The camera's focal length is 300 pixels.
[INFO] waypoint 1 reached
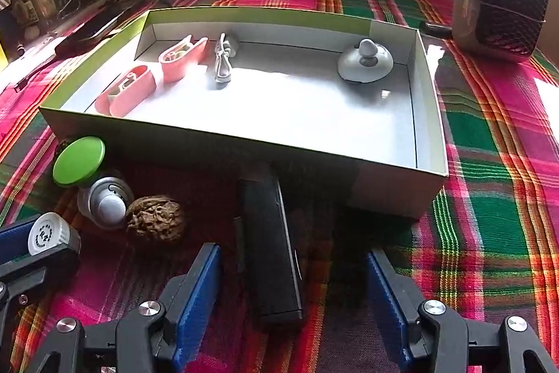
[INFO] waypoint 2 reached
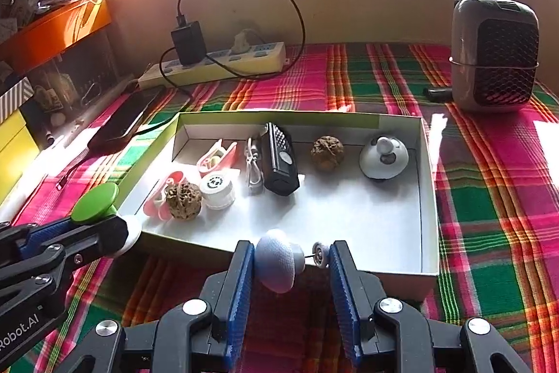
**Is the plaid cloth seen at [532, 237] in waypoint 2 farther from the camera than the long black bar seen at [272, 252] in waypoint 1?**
yes

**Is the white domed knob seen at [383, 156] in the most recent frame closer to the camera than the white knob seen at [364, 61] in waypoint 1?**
no

